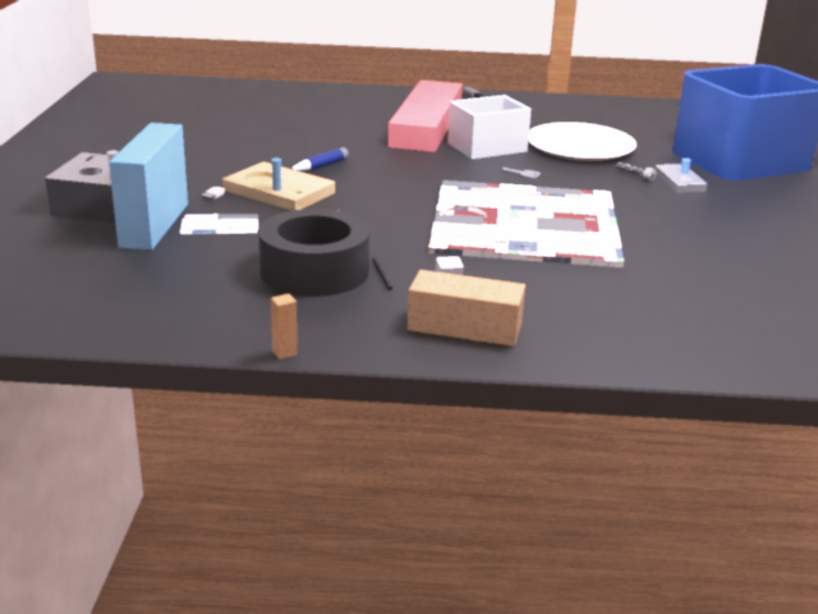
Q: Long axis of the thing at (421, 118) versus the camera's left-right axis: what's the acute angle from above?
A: 78°
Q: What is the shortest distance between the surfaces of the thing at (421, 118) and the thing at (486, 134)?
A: 1.1 cm
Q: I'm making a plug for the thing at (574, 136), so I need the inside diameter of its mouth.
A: 15.1 cm
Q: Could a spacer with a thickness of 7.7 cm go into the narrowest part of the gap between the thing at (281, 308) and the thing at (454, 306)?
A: yes
